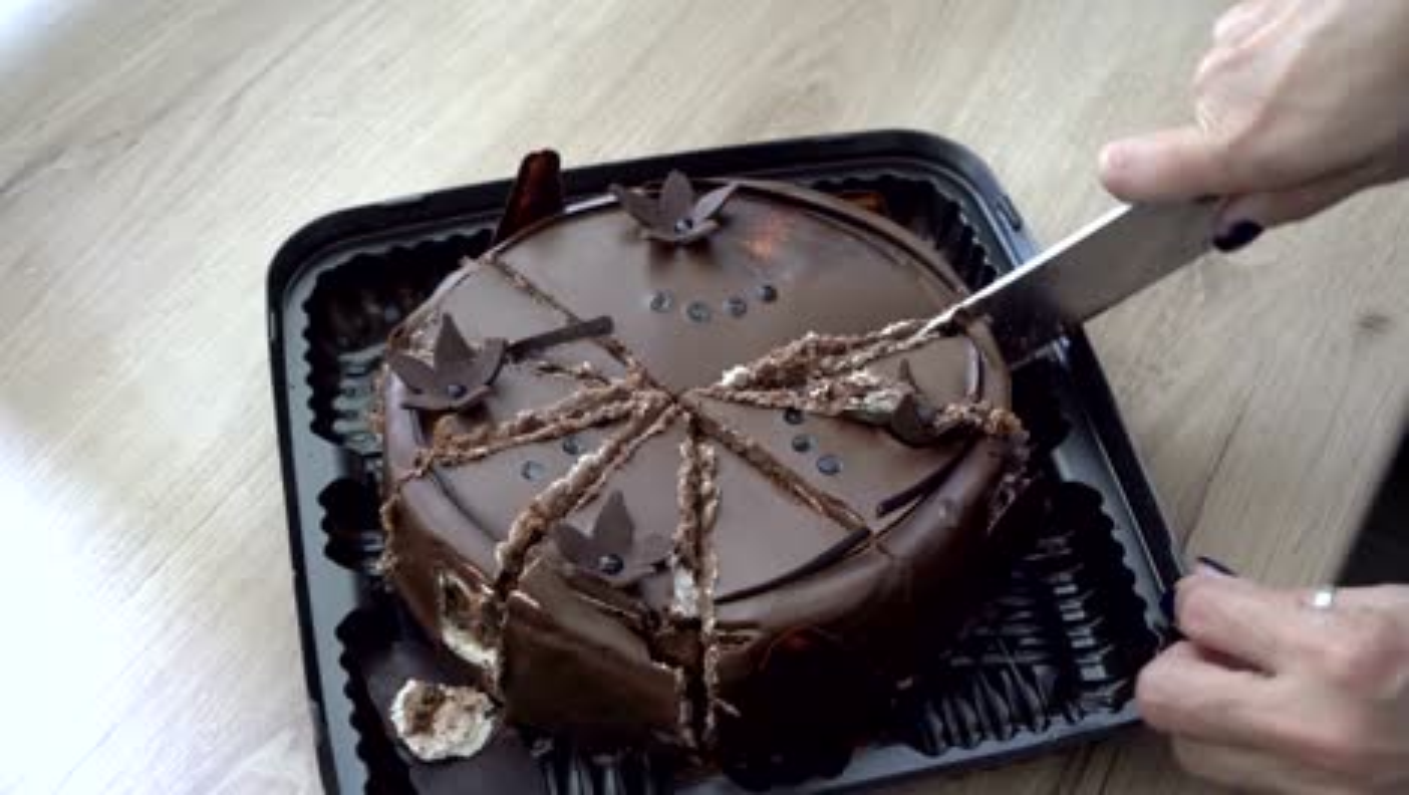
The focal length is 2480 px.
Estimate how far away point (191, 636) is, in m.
0.857
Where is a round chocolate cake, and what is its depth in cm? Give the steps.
Location: (687, 477)
Opposite edges: (392, 579), (1001, 362)
Apparent size = sqrt((1001 - 392)^2 + (579 - 362)^2) = 647 px
True size: about 21.5 cm
Depth = focal length * true size / apparent size = 2480 * 21.5 / 647 = 82.4 cm
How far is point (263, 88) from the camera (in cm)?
100.2
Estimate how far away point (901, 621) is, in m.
0.813
